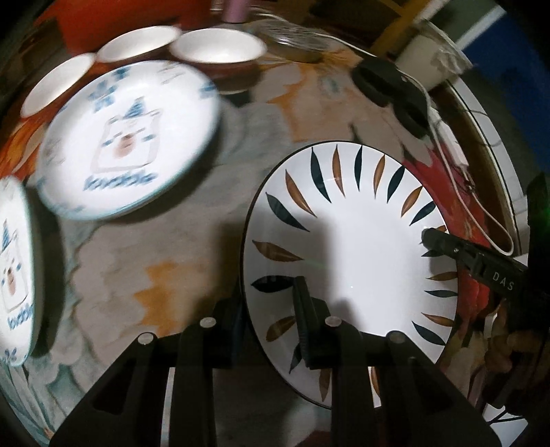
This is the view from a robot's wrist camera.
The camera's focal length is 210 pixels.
**Question:** Depth reading at point (440,285)?
1: 0.220 m 2: 0.153 m
**Answer:** 2: 0.153 m

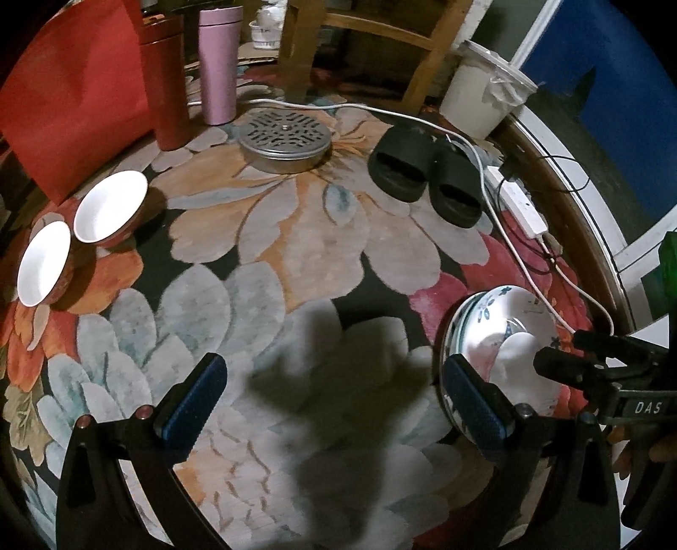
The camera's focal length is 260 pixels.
**Question:** Depth reading at point (404,89)?
1: 0.590 m 2: 1.099 m 3: 3.820 m 4: 2.049 m
**Answer:** 1: 0.590 m

